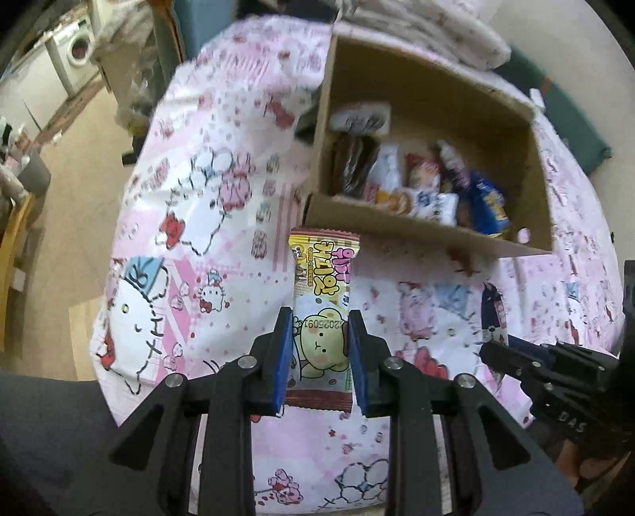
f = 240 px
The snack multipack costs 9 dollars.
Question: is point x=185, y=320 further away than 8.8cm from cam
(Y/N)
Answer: Y

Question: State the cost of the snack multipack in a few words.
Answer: 9 dollars

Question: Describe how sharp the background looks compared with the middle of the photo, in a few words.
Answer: Slightly softer and blurrier

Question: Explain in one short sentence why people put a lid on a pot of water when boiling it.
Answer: A lid traps heat so the water boils faster.

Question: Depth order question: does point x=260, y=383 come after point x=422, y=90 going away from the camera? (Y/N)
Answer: N

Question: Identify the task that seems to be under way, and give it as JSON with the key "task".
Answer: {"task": "picking up packaged snacks with grippers, likely to sort them into or out of a box"}

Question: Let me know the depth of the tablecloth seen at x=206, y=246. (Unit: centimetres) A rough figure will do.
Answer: About 21cm

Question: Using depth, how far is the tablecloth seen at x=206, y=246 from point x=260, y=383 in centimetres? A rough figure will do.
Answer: About 17cm

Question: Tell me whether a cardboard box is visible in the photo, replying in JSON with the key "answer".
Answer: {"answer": "yes"}

